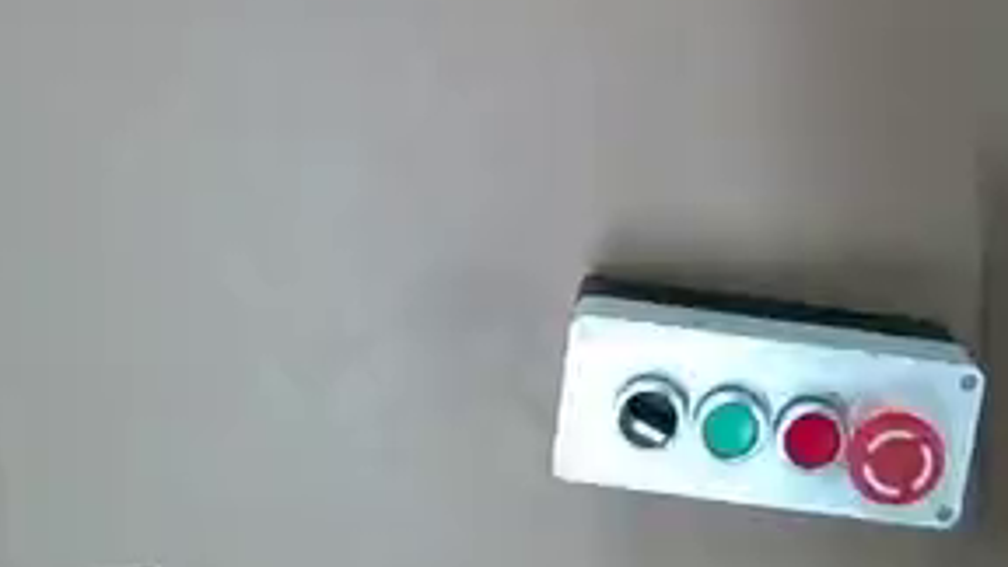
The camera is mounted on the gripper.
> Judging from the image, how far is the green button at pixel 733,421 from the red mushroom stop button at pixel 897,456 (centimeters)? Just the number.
6.6
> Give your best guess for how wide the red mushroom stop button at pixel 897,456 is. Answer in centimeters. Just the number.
3.8
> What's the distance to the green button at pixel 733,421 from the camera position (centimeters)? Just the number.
54.7
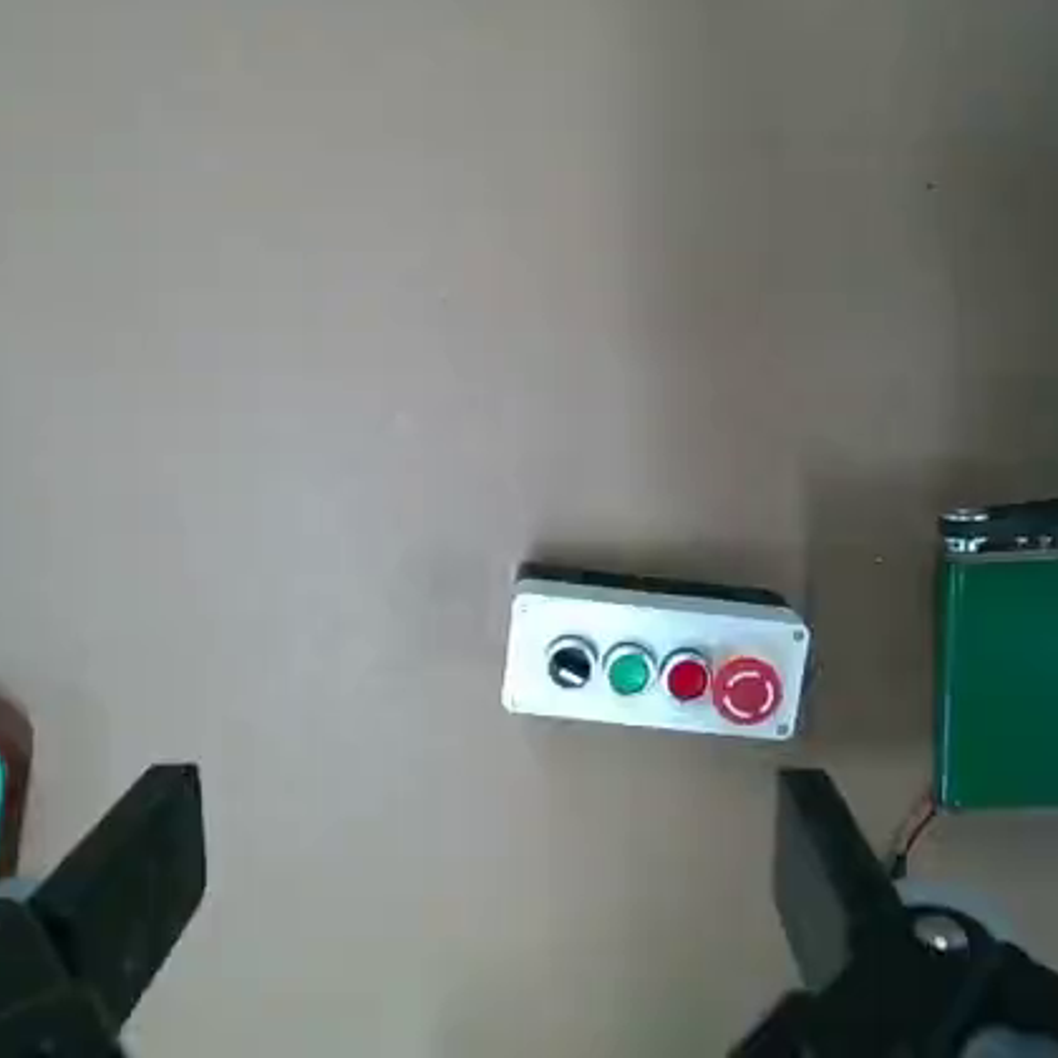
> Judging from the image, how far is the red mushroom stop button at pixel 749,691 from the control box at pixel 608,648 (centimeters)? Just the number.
8.1
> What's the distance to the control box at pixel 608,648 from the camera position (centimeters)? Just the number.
55.5
